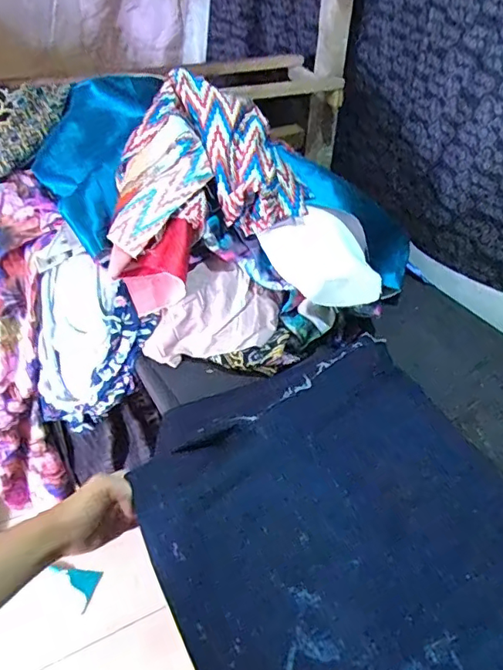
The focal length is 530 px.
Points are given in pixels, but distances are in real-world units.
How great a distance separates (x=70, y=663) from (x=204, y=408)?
0.959 metres

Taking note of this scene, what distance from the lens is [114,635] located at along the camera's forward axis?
4.109 ft

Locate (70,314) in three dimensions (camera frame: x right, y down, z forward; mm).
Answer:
(-231, -26, 675)

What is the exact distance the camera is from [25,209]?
0.694m

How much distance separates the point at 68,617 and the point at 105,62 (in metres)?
1.383

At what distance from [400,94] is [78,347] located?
78.4 cm

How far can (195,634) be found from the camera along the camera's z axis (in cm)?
44.7

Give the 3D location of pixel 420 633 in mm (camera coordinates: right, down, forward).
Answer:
(135, 237, 426)

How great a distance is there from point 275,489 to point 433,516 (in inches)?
5.84

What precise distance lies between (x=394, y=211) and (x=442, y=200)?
0.428ft

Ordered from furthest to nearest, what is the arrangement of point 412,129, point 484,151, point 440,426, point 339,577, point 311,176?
point 412,129
point 484,151
point 311,176
point 440,426
point 339,577

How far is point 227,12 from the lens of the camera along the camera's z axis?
141.1 cm

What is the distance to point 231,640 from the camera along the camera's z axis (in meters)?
0.440

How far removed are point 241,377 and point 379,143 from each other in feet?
2.378

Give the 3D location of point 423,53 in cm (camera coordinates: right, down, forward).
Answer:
(31.4, -51.5, 96.1)

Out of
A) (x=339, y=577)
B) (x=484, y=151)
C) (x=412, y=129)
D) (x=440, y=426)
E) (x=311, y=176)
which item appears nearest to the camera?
(x=339, y=577)

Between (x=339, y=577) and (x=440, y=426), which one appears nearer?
(x=339, y=577)

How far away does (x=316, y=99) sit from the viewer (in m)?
1.182

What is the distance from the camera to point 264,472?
0.503 meters

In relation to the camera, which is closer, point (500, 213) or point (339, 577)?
point (339, 577)

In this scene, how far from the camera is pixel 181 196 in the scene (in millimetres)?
653

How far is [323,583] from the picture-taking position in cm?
44.2

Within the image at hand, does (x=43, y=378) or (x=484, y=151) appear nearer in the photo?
(x=43, y=378)
